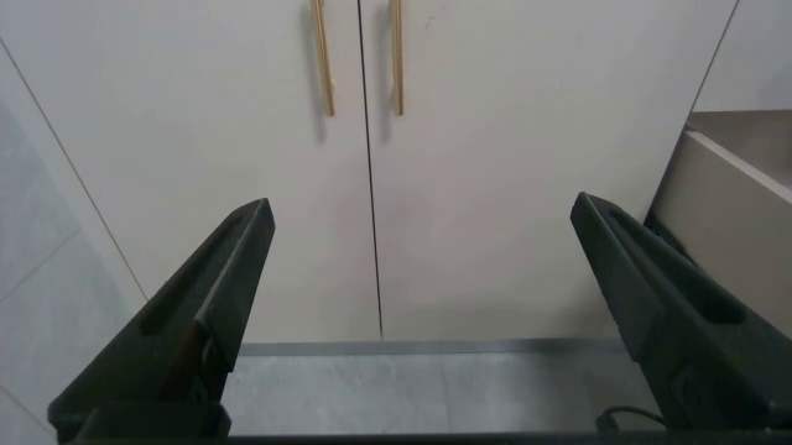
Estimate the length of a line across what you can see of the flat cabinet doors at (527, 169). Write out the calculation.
True span ≈ 39.1 cm
Endpoints: (373, 169), (663, 169)
Apparent span = 663 - 373 = 290 px
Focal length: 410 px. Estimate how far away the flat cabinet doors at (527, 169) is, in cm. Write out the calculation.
Distance = focal length * true span / apparent span = 410 * 39.1 / 290 = 55.3 cm
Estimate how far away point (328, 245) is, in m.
0.601
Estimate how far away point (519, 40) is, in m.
0.438
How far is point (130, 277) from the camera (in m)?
0.623
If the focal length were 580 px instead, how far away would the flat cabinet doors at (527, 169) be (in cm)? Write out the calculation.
Distance = focal length * true span / apparent span = 580 * 39.1 / 290 = 78.2 cm
